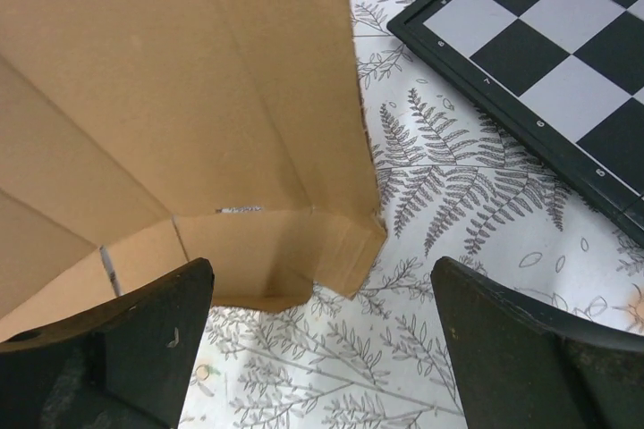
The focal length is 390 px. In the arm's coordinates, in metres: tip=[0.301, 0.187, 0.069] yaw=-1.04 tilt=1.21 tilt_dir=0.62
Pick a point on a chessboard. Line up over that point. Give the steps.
Chessboard: at (577, 67)
Spot straight below the gripper: (352, 289)
Gap right in the picture ≈ 0.122 m
Gap up in the picture ≈ 0.103 m
Picture right, in the arm's axes = (cos(yaw), sin(yaw)) = (cos(-1.04), sin(-1.04)) = (0.506, -0.862)
Picture up, in the arm's axes = (-sin(yaw), cos(yaw)) = (0.862, 0.506)
Move = gap right * picture right + gap up * picture up = 0.122 * (0.506, -0.862) + 0.103 * (0.862, 0.506) = (0.151, -0.053) m
Target = tip + move = (0.301, 0.187) + (0.151, -0.053) = (0.452, 0.134) m
Distance to move = sqrt(0.151^2 + (-0.053)^2) = 0.160 m
Already lined up (within 0.02 m)? 0.160 >= 0.02, so no
